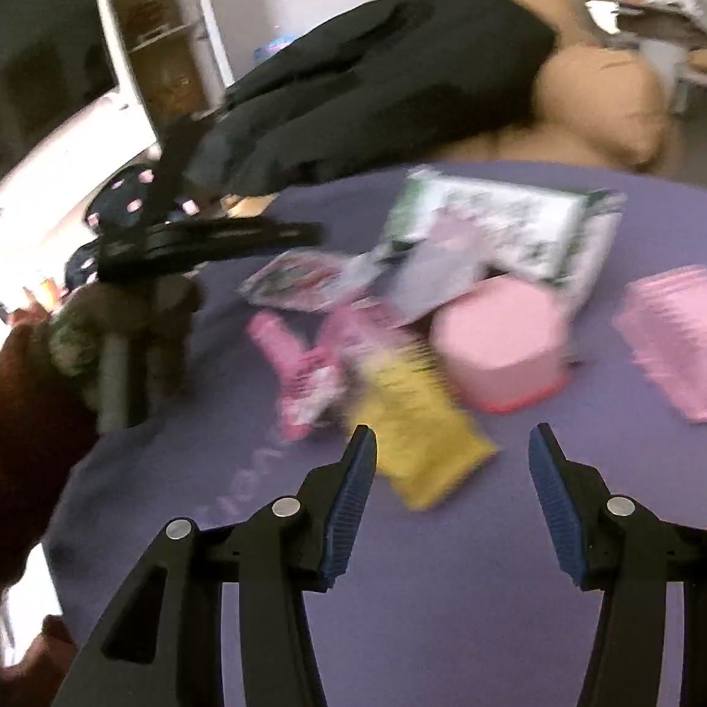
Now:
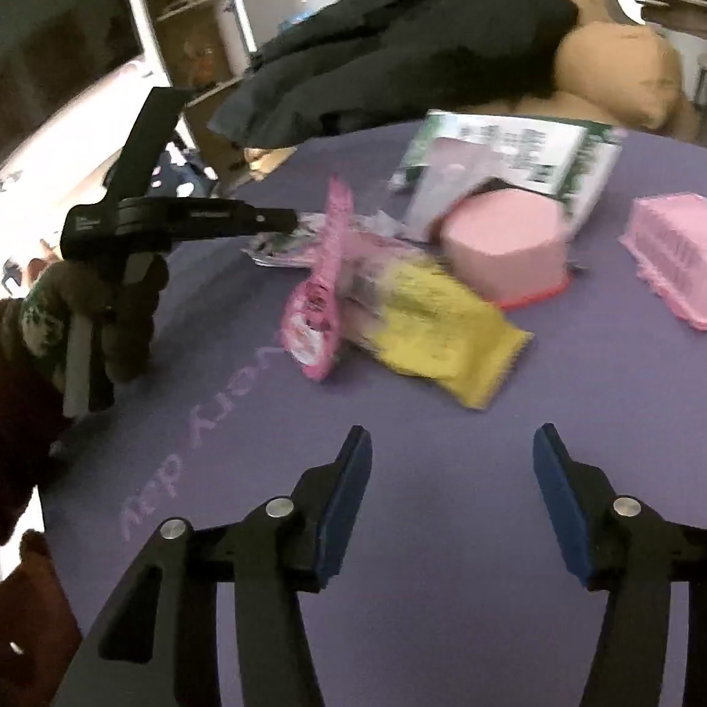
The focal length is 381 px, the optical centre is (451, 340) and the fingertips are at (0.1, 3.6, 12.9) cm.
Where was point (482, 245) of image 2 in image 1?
[475, 351]
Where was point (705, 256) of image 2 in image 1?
out of view
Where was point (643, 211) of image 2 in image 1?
[641, 296]
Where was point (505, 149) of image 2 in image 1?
[495, 221]
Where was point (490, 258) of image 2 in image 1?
[488, 369]
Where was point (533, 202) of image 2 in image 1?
[528, 300]
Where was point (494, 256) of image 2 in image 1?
[492, 367]
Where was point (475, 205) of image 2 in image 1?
[468, 303]
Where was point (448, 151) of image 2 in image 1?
[434, 225]
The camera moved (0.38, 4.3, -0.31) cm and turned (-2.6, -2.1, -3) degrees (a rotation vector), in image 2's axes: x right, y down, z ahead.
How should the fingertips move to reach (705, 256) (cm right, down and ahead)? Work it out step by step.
Match in image 1: out of view, so can't triangulate
Depth by eye ~ 13.6 cm
Right of the camera ~ 11.1 cm
Down from the camera ~ -3.7 cm
From the fingertips = (right, down, depth) - fingertips = (11.1, -3.7, 13.6) - (0.1, 3.6, 12.9) = (11.0, -7.3, 0.7) cm
Would the fingertips close on that exact spot? no
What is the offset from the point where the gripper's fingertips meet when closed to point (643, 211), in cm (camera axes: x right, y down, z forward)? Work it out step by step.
Match in image 1: (641, 296)
Lens distortion: too large to triangulate
Depth by eye ~ 17.6 cm
Right of the camera ~ 10.2 cm
Down from the camera ~ -6.9 cm
From the fingertips = (right, down, depth) - fingertips = (10.2, -6.9, 17.6) - (0.1, 3.6, 12.9) = (10.1, -10.5, 4.7) cm
Would the fingertips close on that exact spot? no
